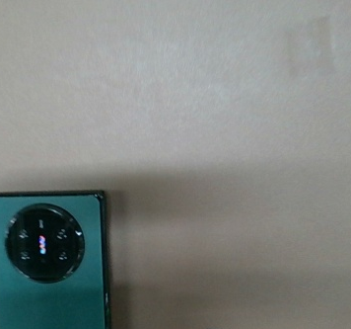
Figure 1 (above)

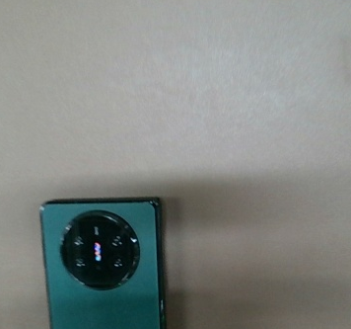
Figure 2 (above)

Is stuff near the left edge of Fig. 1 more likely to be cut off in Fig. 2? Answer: no
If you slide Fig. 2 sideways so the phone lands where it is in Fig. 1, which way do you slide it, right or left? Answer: left
